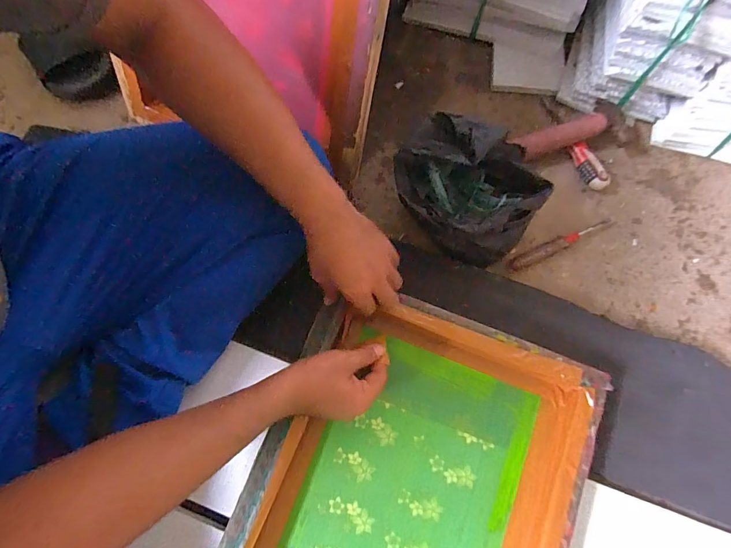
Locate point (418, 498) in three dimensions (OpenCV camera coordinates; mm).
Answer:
(65, 273, 466)

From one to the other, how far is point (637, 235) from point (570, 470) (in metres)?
0.346

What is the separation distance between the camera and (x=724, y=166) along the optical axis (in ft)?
1.900

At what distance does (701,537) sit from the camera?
0.449 meters

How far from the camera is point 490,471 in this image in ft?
1.547

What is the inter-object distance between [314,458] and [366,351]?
156 mm

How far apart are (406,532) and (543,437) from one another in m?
0.201

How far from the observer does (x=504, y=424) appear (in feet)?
1.594

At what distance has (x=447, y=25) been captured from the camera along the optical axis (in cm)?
65.0

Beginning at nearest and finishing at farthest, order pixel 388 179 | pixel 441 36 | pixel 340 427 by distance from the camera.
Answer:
pixel 340 427 < pixel 388 179 < pixel 441 36

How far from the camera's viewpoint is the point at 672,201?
1.871 feet

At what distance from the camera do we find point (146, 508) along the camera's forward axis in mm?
307

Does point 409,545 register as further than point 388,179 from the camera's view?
No

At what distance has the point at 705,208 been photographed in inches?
22.21

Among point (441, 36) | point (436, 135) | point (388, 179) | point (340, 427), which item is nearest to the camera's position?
point (436, 135)

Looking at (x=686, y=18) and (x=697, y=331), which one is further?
(x=697, y=331)

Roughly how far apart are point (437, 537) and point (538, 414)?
192 millimetres

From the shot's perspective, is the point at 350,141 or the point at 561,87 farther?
the point at 561,87

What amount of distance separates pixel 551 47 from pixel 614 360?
0.487 metres

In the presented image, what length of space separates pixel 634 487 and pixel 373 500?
1.042 feet

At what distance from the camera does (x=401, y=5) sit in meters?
0.656

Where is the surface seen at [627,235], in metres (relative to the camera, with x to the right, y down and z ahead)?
(0.383, -0.057, 0.561)

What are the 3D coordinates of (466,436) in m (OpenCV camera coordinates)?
(0.127, 0.205, 0.485)
